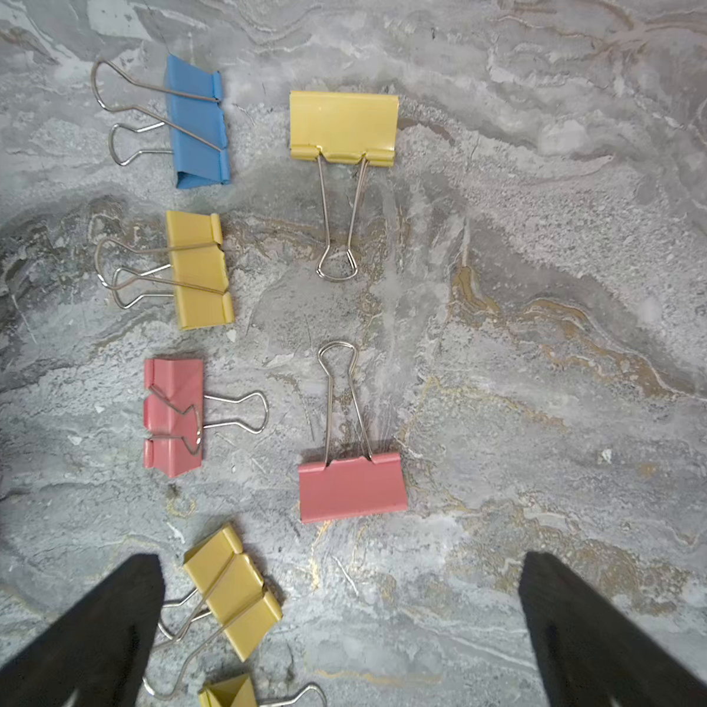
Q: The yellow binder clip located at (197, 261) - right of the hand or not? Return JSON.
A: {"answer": false}
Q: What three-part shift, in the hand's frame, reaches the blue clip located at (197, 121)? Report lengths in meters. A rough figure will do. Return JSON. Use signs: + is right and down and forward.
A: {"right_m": -0.07, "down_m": -0.09, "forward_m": 0.15}
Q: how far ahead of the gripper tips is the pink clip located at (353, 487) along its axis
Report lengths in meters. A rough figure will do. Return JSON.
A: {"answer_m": 0.08}
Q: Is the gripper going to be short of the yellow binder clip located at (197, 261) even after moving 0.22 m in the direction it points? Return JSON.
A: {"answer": false}
